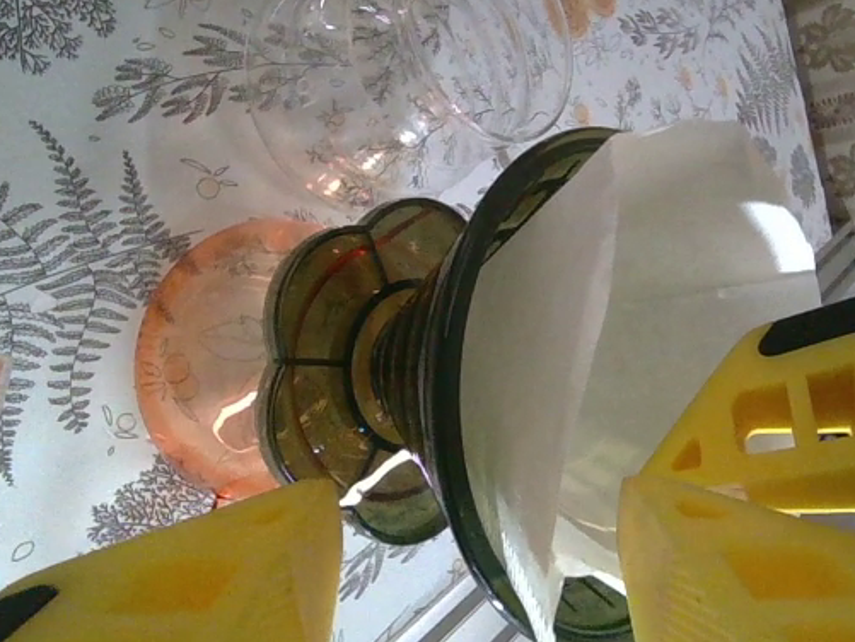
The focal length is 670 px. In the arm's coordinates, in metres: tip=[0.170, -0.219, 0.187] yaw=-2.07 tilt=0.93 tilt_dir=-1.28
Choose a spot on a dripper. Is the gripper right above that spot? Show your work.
Dripper: at (359, 381)
Where the gripper would land: (425, 495)
Offset right in the picture ≈ 0.033 m (measured in the arm's xy plane; from this camera angle, the point appears left of the landing spot)
Offset up in the picture ≈ 0.016 m
Picture right, in the arm's axes = (cos(yaw), sin(yaw)) = (cos(-2.07), sin(-2.07)) = (-0.479, -0.878)
Picture up, in the arm's axes = (-sin(yaw), cos(yaw)) = (0.878, -0.479)
Move = offset right × picture right + offset up × picture up = 0.033 × (-0.479, -0.878) + 0.016 × (0.878, -0.479) = (-0.002, -0.037) m
Target = tip + move = (0.170, -0.219) + (-0.002, -0.037) = (0.168, -0.256) m
Length of the move = √((-0.002)² + (-0.037)²) = 0.037 m
Lined up (within 0.02 m)? 0.037 ≥ 0.02, so no
